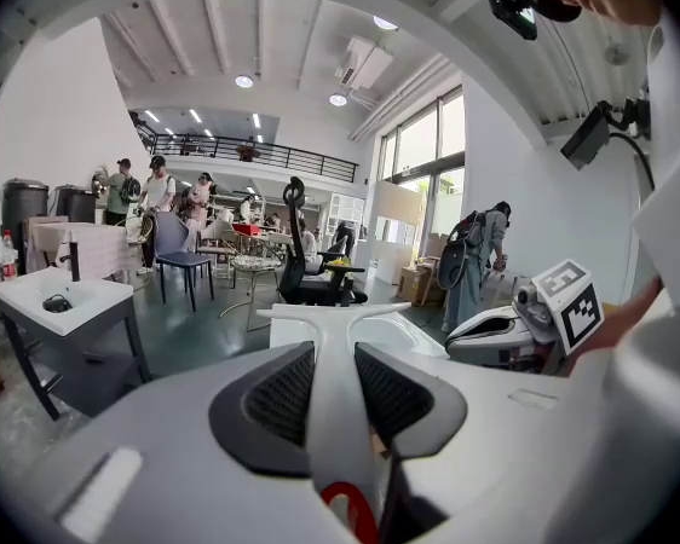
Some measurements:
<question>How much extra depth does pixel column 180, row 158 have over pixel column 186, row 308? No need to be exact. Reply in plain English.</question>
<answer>by 2.8 m</answer>
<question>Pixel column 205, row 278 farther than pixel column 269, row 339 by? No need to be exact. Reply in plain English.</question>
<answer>Pixel column 205, row 278 sits 0.8 m further back.</answer>
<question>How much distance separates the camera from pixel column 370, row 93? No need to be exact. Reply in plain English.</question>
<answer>Looks like 4.2 m.</answer>
